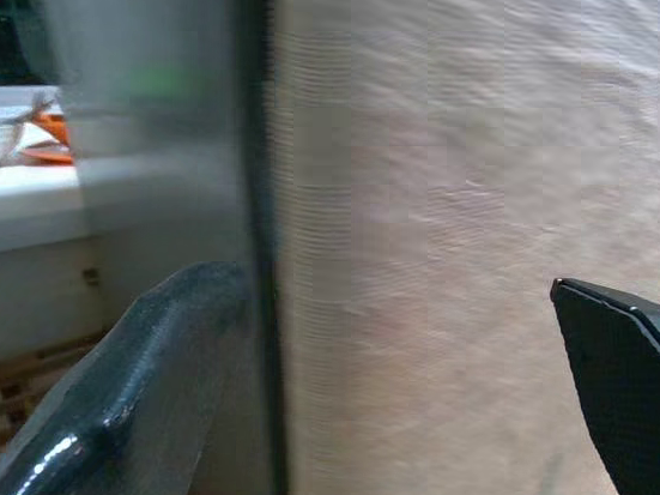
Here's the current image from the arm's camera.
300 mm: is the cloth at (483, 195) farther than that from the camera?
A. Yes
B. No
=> B
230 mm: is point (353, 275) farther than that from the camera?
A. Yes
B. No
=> B
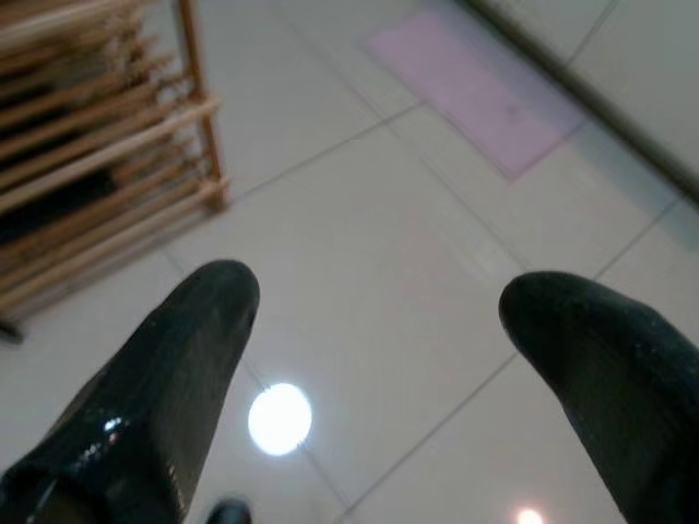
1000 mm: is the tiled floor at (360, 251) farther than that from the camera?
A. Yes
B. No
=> B
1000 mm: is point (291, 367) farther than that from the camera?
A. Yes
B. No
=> B
